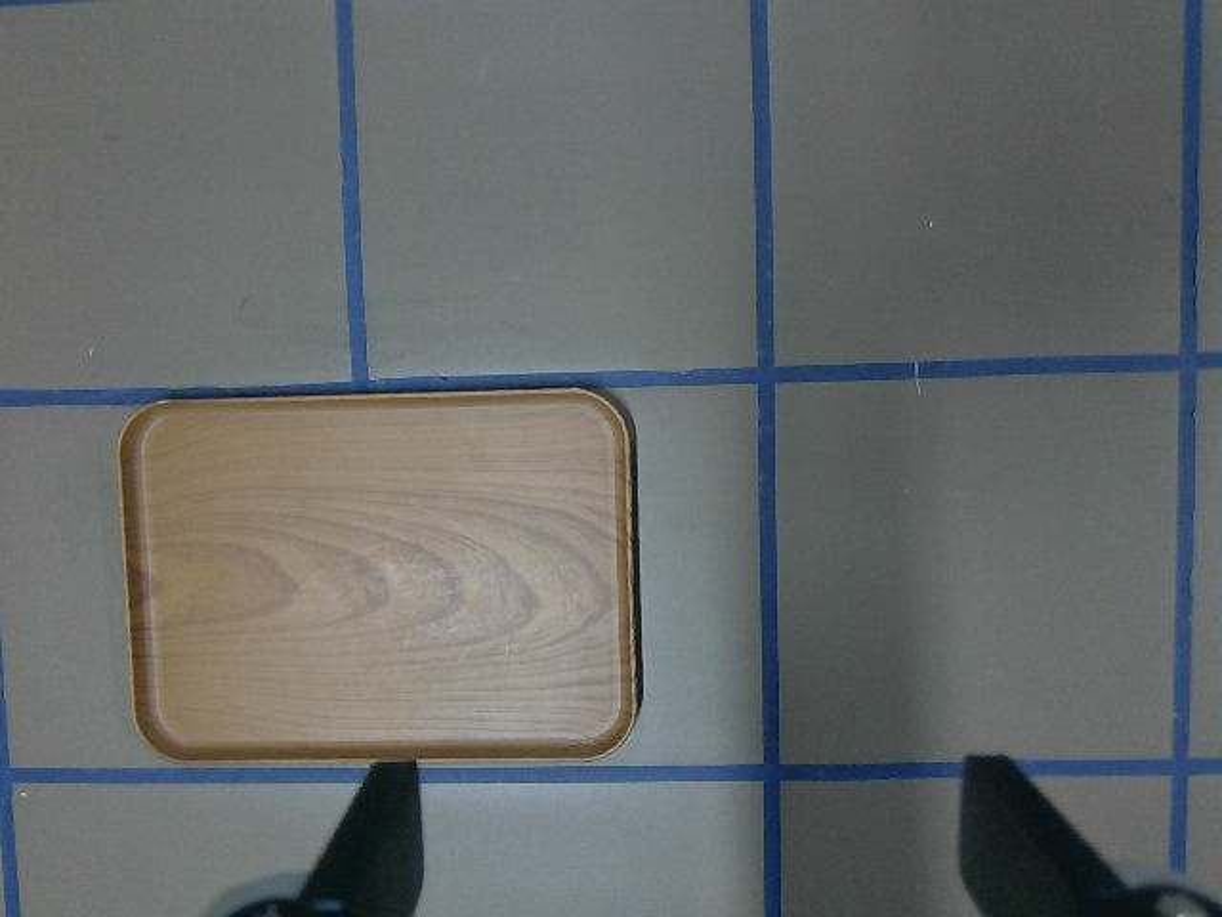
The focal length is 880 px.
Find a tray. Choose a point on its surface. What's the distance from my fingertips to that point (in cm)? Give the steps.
Where the fingertips would meet: pixel (684, 779), depth ≈ 16.0 cm
Tray: pixel (371, 577), depth ≈ 53.8 cm
Forward = object depth - fingertip depth = 53.8 - 16.0 = 37.8 cm
Right of the fingertips ≈ -16.3 cm
Down from the fingertips ≈ 1.5 cm
Total distance = √(forward² + right² + down²) = √(37.8² + (-16.3)² + 1.5²) = 41.2 cm
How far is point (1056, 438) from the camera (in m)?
0.52
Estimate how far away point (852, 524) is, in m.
0.52
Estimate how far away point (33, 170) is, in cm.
53.4
